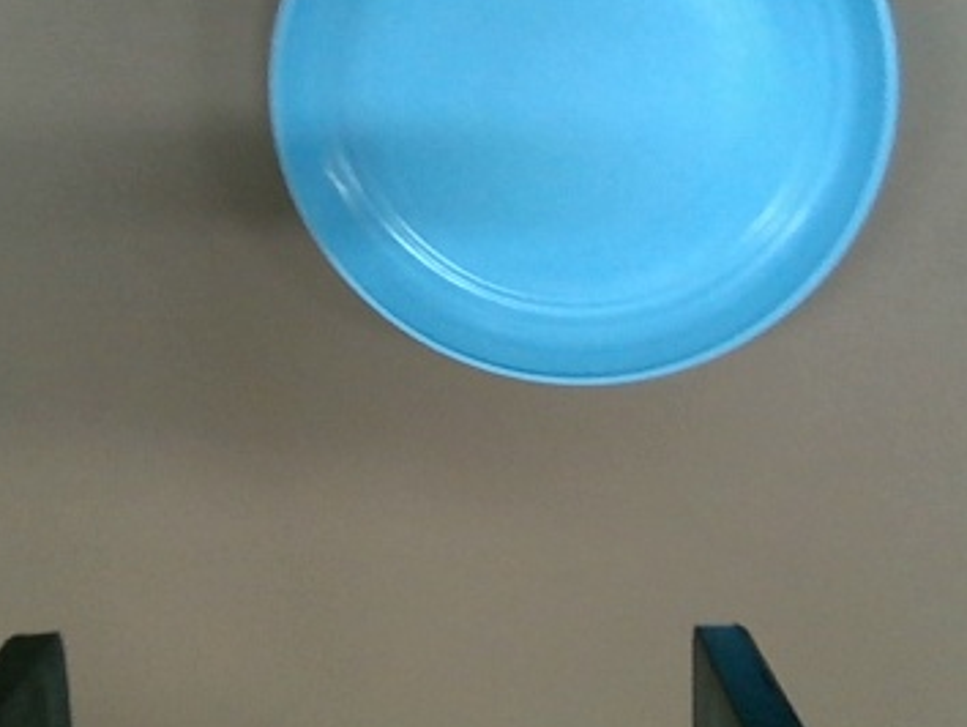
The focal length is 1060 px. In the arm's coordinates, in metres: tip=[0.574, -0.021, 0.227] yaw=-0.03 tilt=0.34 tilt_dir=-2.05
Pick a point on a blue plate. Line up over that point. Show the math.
Blue plate: at (585, 56)
Where the gripper would land: (515, 164)
Offset right in the picture ≈ 0.023 m
Offset up in the picture ≈ 0.039 m
Picture right, in the arm's axes = (cos(yaw), sin(yaw)) = (cos(-0.03), sin(-0.03)) = (1.000, -0.030)
Picture up, in the arm's axes = (-sin(yaw), cos(yaw)) = (0.030, 1.000)
Move = offset right · picture right + offset up · picture up = 0.023 · (1.000, -0.030) + 0.039 · (0.030, 1.000) = (0.024, 0.038) m
Target = tip + move = (0.574, -0.021) + (0.024, 0.038) = (0.598, 0.017) m
Distance to move = √(0.024² + 0.038²) = 0.045 m
Already lined up (within 0.02 m)? 0.045 ≥ 0.02, so no
